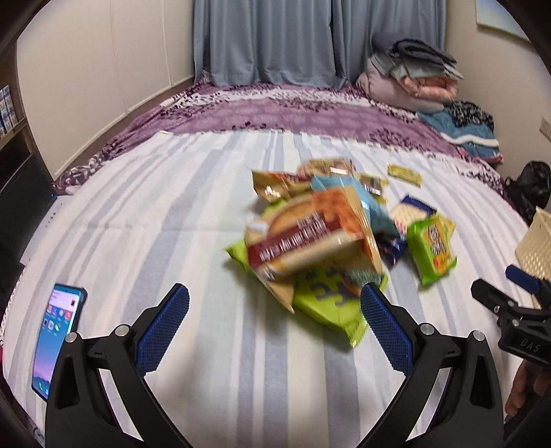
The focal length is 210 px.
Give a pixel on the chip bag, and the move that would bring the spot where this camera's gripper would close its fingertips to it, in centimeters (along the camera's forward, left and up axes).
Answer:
[303,241], offset (0.9, -2.0, 2.5)

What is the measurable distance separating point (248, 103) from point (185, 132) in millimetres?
378

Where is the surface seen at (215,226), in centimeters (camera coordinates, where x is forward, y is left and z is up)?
(25.3, 7.1, 0.0)

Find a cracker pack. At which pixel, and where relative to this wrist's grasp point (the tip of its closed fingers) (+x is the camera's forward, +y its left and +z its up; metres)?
(432, 248), offset (0.057, -0.178, 0.010)

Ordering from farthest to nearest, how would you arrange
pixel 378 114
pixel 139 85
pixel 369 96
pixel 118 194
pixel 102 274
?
pixel 369 96, pixel 378 114, pixel 139 85, pixel 118 194, pixel 102 274

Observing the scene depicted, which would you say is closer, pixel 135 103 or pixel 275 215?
pixel 275 215

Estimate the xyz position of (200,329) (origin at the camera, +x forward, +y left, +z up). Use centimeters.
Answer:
(16.6, 6.5, -9.2)

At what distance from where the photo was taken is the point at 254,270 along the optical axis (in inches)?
5.57

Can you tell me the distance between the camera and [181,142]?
1.876 ft

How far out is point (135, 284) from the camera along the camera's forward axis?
18.9 centimetres

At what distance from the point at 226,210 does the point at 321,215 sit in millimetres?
160

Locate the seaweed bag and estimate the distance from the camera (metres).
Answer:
(327, 300), 0.154 metres

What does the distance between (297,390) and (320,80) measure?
60.79 inches

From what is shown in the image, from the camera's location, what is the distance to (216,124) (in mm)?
703

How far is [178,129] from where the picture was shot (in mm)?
677

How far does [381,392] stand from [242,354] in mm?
126

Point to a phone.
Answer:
(57,334)

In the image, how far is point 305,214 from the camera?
0.153 m

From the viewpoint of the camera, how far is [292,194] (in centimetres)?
23.2

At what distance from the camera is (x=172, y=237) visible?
0.787 feet

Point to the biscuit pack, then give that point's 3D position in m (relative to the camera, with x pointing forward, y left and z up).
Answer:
(413,210), at (0.240, -0.189, 0.021)

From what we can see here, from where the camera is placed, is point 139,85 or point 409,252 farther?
point 139,85
